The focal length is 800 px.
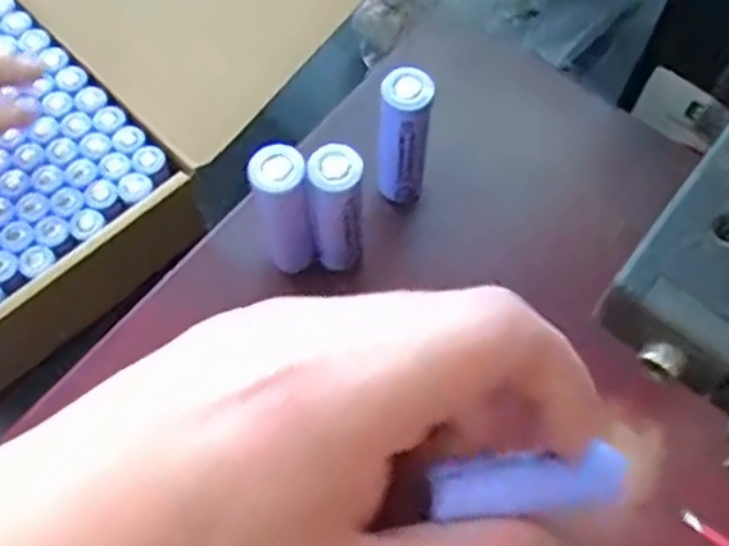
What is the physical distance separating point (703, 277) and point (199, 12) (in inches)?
13.59

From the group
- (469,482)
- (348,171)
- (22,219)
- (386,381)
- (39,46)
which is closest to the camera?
(386,381)

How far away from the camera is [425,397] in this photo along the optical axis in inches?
5.91

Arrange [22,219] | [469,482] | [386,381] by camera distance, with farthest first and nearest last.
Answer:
1. [22,219]
2. [469,482]
3. [386,381]

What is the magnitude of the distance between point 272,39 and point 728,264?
350mm

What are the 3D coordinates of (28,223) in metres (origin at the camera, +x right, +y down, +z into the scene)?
(-0.140, -0.021, 0.337)

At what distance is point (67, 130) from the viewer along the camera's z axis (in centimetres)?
35.3

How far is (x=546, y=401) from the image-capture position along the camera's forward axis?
174 mm

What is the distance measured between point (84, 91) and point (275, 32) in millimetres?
131

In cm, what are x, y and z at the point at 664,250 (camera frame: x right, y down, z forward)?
(5.9, -0.4, 15.5)

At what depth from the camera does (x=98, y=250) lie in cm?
33.1

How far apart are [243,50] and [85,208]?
152 millimetres

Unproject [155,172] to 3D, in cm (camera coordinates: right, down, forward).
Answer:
(-9.0, -4.4, 34.9)

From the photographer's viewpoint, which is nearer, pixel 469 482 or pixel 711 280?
pixel 711 280

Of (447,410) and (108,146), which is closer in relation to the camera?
(447,410)

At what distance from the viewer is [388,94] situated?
0.214 m

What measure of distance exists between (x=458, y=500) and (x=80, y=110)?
26.5cm

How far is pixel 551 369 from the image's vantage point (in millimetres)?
167

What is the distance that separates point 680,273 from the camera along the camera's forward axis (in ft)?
0.501

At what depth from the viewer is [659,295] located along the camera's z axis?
5.96 inches

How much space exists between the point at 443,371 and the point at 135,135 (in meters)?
0.250

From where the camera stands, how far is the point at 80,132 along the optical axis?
0.354 meters

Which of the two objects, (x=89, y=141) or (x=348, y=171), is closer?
(x=348, y=171)
